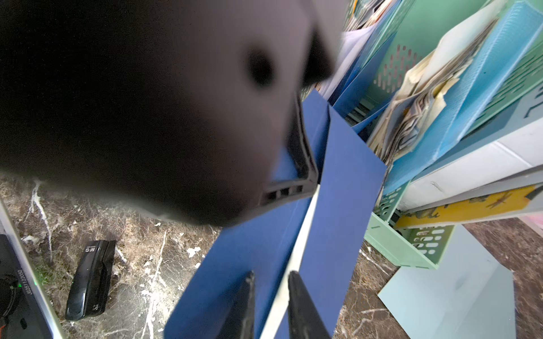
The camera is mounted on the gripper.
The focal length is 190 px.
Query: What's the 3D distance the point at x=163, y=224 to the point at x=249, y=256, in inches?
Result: 12.6 in
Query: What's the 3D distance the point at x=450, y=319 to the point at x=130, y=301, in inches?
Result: 20.7 in
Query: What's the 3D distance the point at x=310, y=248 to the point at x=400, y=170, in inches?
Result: 7.3 in
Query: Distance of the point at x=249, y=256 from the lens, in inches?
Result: 3.6 in
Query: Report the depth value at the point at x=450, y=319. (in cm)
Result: 31.4 cm
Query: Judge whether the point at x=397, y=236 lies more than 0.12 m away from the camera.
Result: yes
